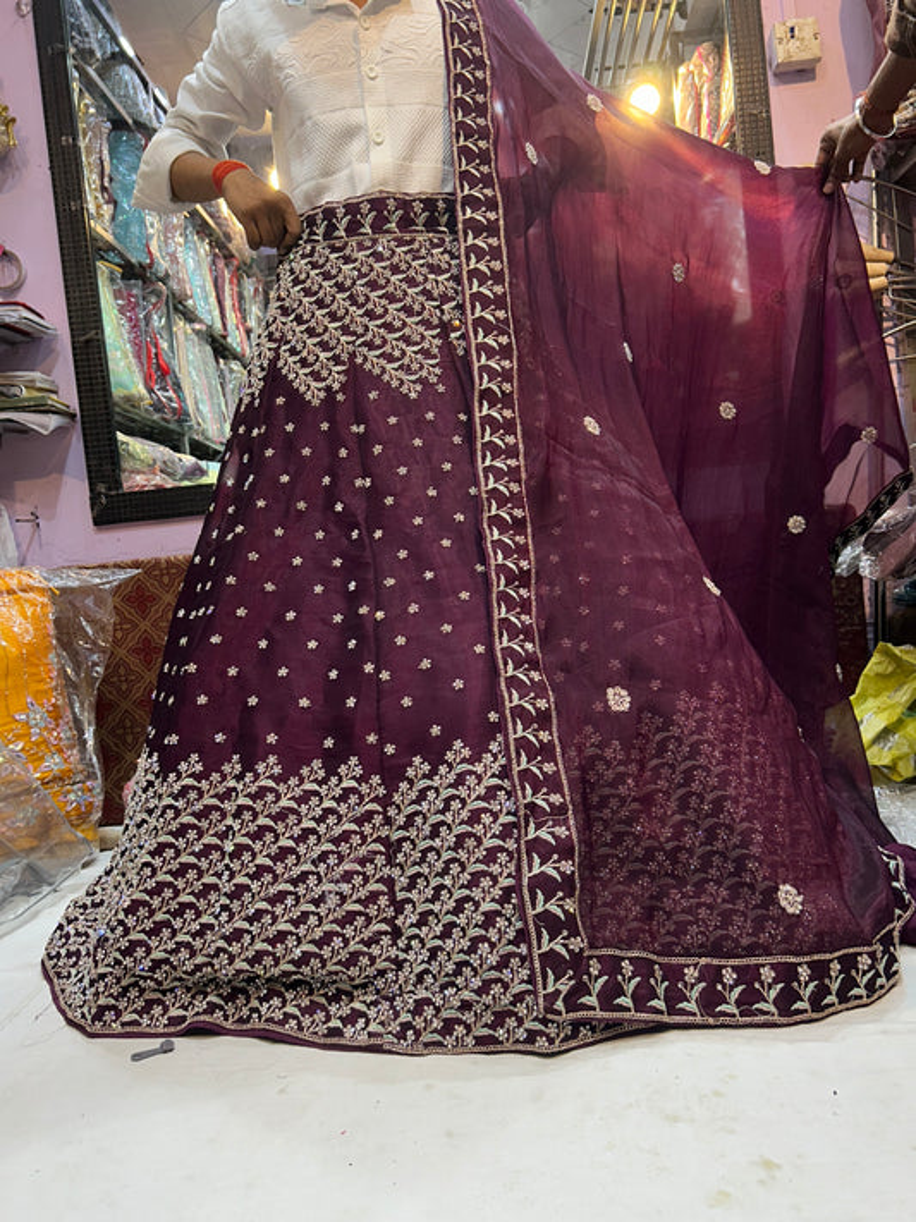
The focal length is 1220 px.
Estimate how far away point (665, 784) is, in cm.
143.3
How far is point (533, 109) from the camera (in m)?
1.648
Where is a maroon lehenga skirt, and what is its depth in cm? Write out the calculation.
Pixel: (329, 700)
Edge pixels: (294, 1037), (377, 205)
Apparent span = sqrt((377 - 294)**2 + (1037 - 205)**2) = 836 px
Real span ~ 102.0 cm
Distance from the camera = focal length * real span / apparent span = 1220 * 102.0 / 836 = 148.9 cm
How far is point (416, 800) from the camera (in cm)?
143.7
